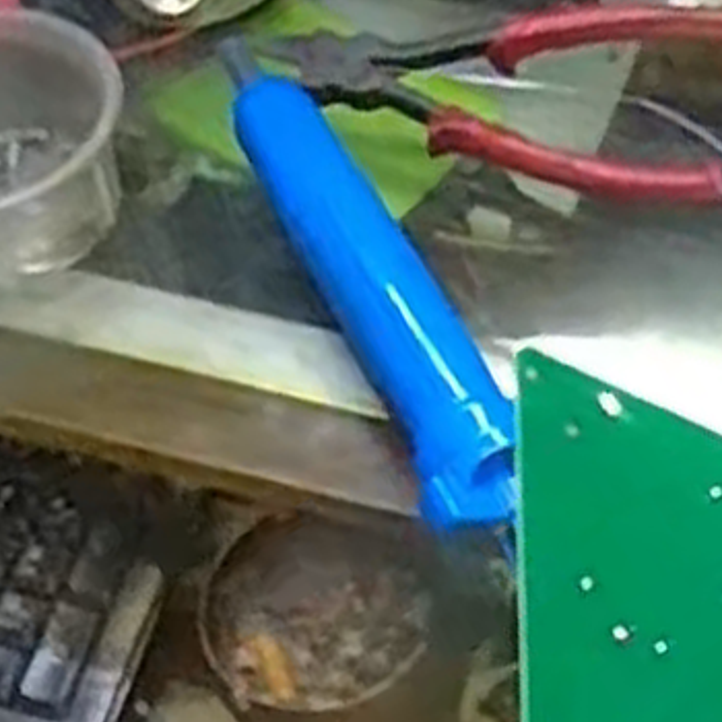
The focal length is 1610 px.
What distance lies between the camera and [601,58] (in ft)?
1.75

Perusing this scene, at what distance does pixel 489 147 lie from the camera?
0.47m

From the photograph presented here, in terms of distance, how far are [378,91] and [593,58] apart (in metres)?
0.08

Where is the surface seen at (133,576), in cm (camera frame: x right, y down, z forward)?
(-7.3, 6.9, 52.3)

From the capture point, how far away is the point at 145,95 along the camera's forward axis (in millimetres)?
527

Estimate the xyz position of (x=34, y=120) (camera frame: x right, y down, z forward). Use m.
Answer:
(-0.095, -0.070, 0.497)

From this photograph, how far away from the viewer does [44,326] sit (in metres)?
0.47

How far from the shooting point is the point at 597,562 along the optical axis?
20.3cm

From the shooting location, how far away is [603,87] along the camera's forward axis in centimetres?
53.2

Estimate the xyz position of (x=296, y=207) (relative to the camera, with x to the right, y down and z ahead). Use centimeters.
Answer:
(-1.8, -4.4, 48.3)

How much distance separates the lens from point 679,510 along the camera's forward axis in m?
0.22

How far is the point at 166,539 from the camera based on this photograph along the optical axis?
52.8cm

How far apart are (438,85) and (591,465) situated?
29.9 centimetres

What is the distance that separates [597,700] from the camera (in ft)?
0.63
